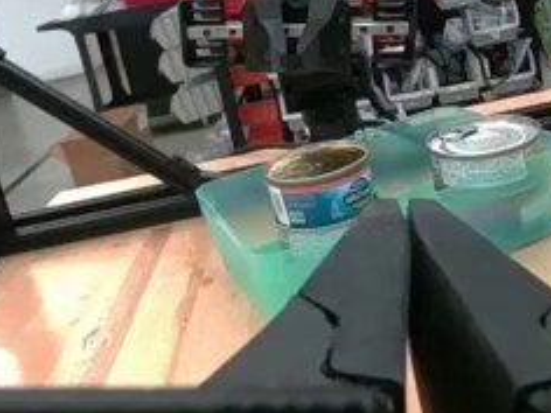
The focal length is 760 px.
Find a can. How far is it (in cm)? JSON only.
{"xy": [318, 183], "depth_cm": 56.7}
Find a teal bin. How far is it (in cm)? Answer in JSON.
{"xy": [512, 213], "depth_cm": 54.3}
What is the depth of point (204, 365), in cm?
49.1
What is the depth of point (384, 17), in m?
0.584
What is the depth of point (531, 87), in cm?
235.5
